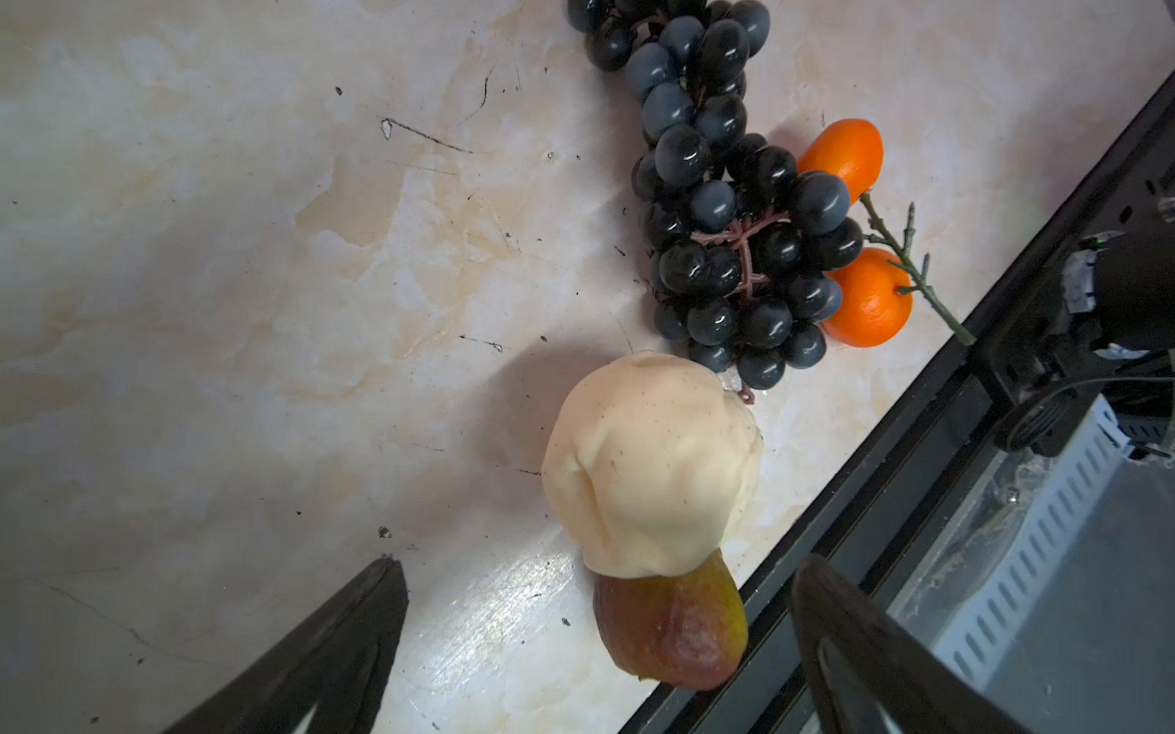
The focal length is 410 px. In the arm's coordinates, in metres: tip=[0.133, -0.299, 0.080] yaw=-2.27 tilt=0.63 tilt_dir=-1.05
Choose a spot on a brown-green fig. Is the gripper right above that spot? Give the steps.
Brown-green fig: pixel (671, 622)
Where the gripper would land: (566, 538)
Gap right in the image ≈ 0.032 m
Gap up in the image ≈ -0.024 m
Image right, in the arm's axes = (cos(yaw), sin(yaw)) = (cos(-2.27), sin(-2.27)) = (-0.644, -0.765)
Image up, in the arm's axes = (-sin(yaw), cos(yaw)) = (0.765, -0.644)
Move = gap right × image right + gap up × image up = 0.032 × (-0.644, -0.765) + (-0.024) × (0.765, -0.644) = (-0.039, -0.009) m
Goal = tip + move = (0.133, -0.299) + (-0.039, -0.009) = (0.094, -0.308) m
Length of the move = √((-0.039)² + (-0.009)²) = 0.040 m
Lined up (within 0.02 m)? 0.040 ≥ 0.02, so no
